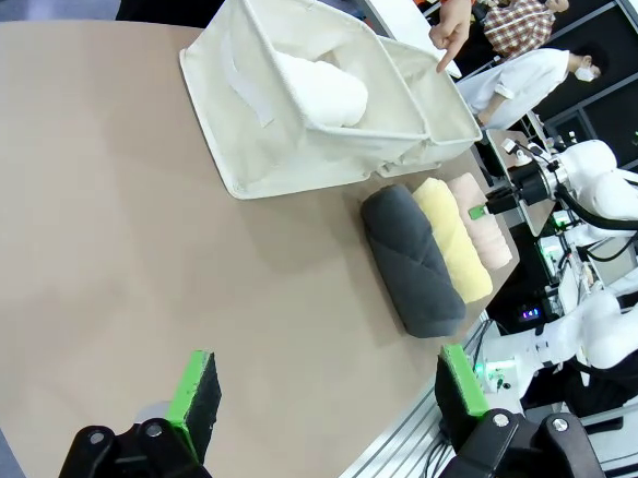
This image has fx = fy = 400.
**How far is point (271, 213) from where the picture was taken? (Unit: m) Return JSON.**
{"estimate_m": 0.461}

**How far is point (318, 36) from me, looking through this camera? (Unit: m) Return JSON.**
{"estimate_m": 0.536}

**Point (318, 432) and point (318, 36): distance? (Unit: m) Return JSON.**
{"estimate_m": 0.528}

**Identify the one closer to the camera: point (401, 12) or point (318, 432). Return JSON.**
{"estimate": "point (318, 432)"}

